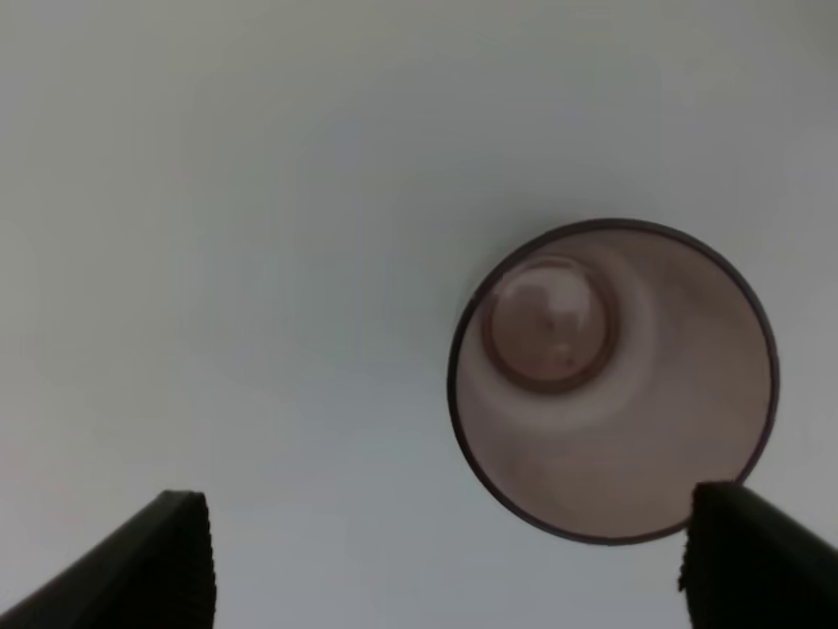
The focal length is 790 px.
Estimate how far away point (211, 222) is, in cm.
26.4
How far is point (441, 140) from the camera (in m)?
0.261
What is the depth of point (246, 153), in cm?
26.2
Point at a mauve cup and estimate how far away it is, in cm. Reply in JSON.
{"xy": [616, 367], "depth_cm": 26.5}
